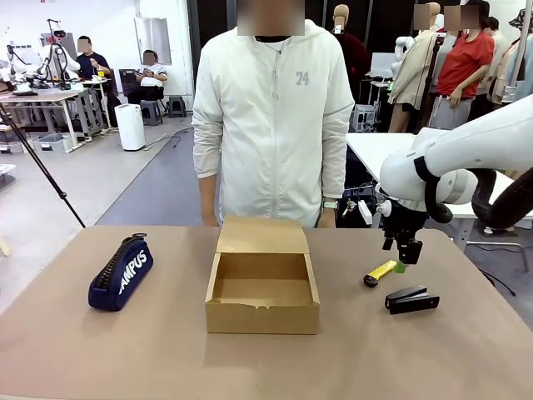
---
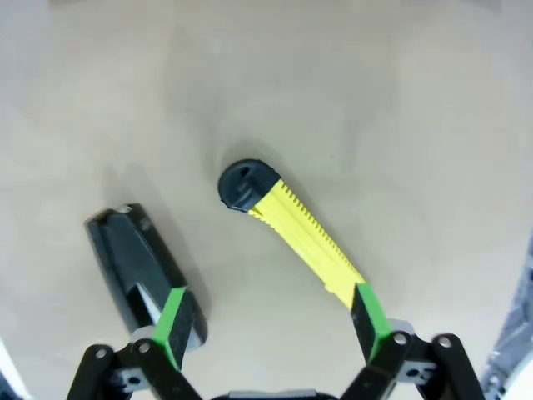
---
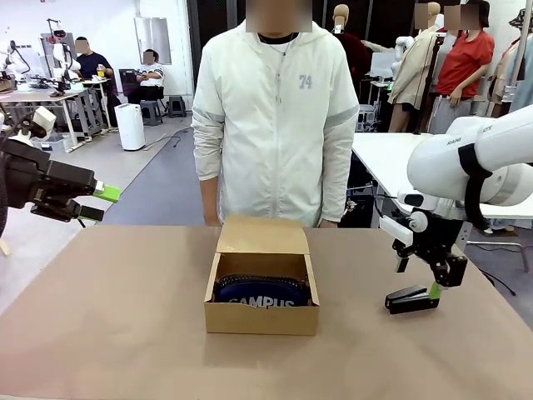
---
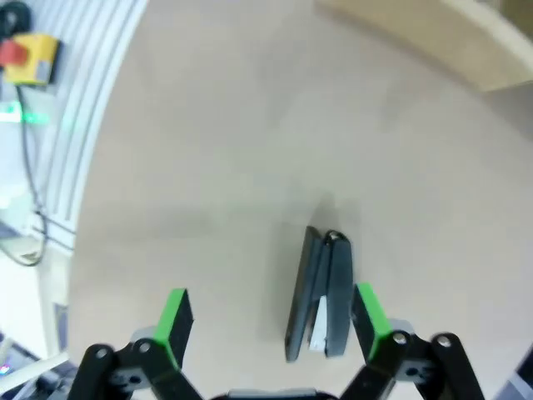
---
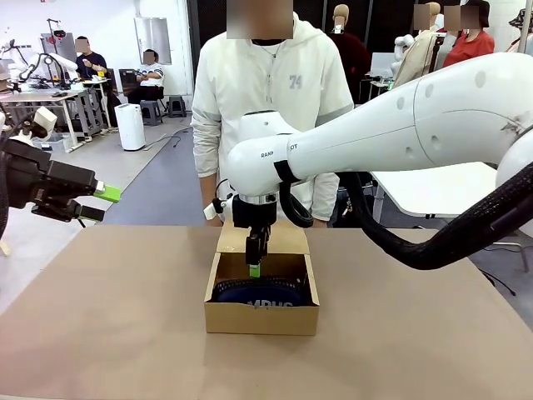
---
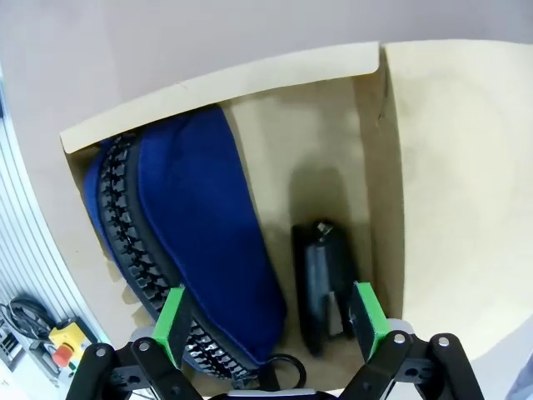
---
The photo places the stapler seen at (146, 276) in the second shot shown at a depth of 0.185 meters.
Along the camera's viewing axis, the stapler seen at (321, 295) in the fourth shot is 0.236 meters out.
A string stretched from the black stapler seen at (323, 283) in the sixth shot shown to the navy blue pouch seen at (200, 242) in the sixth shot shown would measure 0.099 meters.
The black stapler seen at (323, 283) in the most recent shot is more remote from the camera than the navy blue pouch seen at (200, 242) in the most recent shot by 0.045 meters.
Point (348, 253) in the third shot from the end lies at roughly 0.227 meters from the camera.
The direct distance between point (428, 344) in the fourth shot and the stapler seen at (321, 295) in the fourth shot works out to 0.147 meters.
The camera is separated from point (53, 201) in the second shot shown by 0.198 meters.
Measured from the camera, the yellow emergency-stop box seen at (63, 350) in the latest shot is 0.453 meters away.
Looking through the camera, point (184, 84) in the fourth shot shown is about 0.234 meters away.
